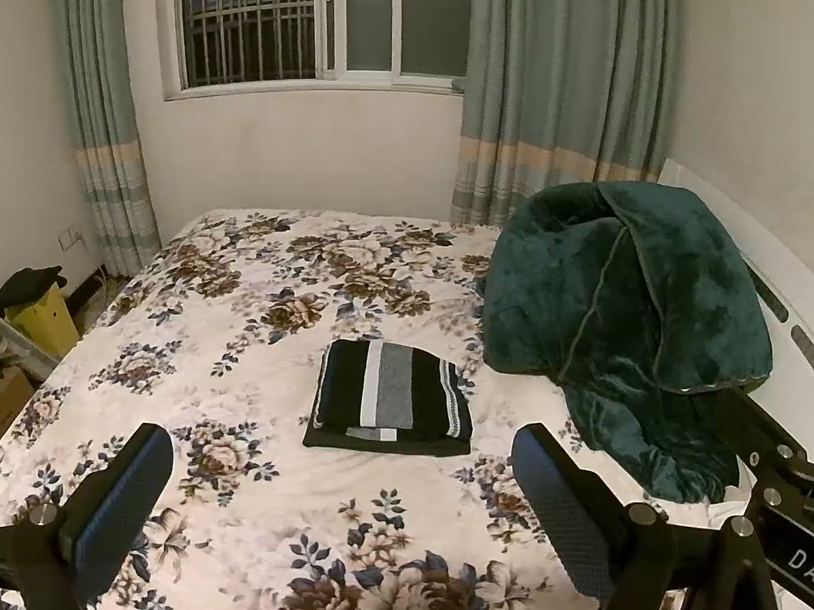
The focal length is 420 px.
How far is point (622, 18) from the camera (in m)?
1.249
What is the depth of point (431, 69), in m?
1.770
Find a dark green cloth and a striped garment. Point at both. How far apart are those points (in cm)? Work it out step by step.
Dark green cloth: at (620, 292), depth ≈ 78.5 cm
Striped garment: at (384, 395), depth ≈ 75.9 cm
Difference across the image ≈ 57.5 cm
Depth difference = 78.5 - 75.9 = 2.6 cm
Total distance = sqrt(difference across the image^2 + depth difference^2) = sqrt(57.5^2 + 2.6^2) = 57.6 cm
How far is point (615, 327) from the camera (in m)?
0.777
